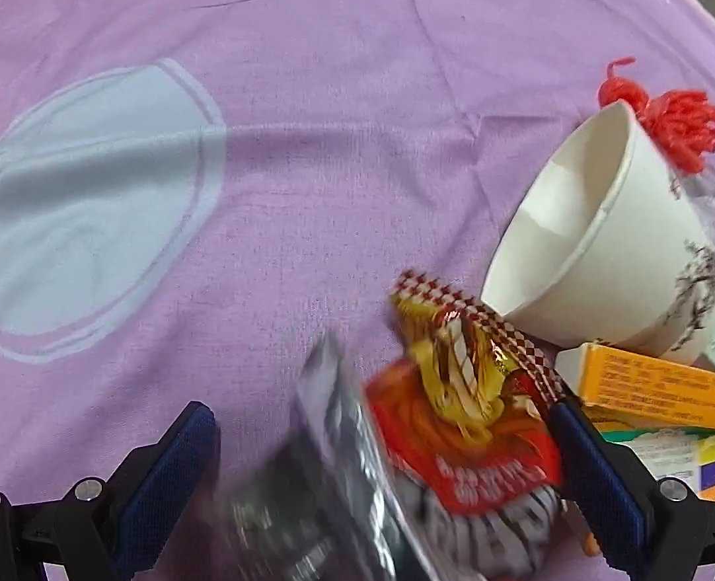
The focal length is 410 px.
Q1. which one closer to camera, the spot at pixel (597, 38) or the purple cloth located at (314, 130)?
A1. the purple cloth located at (314, 130)

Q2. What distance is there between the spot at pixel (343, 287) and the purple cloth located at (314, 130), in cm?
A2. 6.5 cm

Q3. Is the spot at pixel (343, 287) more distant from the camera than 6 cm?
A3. yep

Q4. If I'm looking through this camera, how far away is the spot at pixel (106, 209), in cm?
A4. 13.9 cm

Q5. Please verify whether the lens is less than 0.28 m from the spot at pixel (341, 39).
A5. yep

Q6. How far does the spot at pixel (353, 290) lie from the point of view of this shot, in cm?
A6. 13.9 cm

